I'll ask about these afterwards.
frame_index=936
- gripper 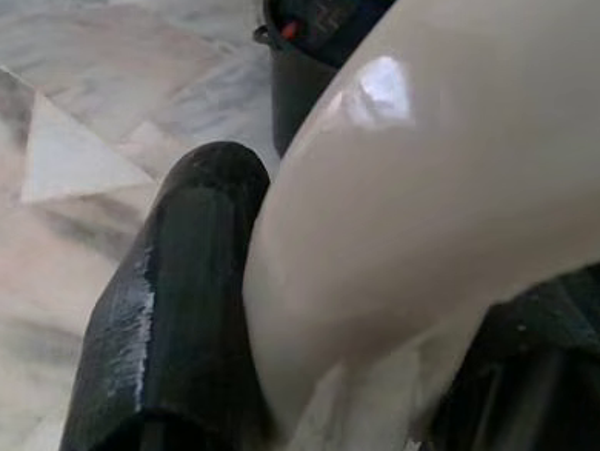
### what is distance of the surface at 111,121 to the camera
Maybe 108.9 cm.

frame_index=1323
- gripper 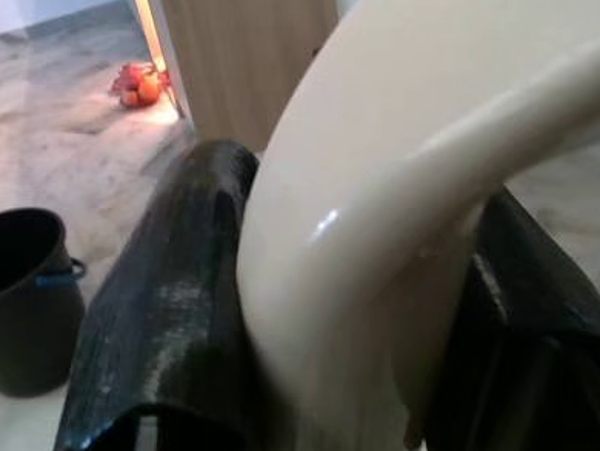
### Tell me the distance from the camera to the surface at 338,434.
That's 6.7 cm.

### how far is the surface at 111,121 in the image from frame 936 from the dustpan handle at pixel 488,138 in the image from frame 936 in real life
approx 109.0 cm

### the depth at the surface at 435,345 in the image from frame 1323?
Maybe 6.6 cm.

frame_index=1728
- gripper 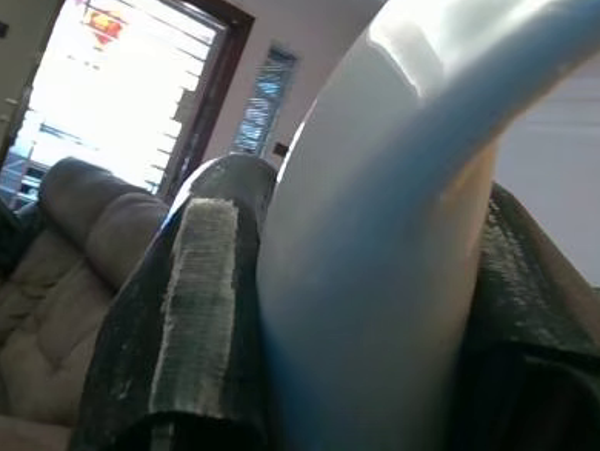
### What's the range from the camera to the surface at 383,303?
Roughly 5.8 cm.

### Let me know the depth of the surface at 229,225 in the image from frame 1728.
Approximately 6.8 cm.

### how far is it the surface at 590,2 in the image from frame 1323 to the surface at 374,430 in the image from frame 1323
roughly 4.7 cm

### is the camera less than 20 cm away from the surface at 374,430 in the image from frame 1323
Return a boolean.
true

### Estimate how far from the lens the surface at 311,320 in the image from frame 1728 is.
Around 5.9 cm.

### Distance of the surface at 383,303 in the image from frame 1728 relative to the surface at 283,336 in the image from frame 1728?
Roughly 1.0 cm in a straight line.

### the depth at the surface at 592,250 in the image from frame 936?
Roughly 8.4 cm.

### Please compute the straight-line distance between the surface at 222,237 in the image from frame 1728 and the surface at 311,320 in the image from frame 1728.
Best guess: 1.4 cm.

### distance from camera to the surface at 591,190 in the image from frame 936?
Close to 7.5 cm.

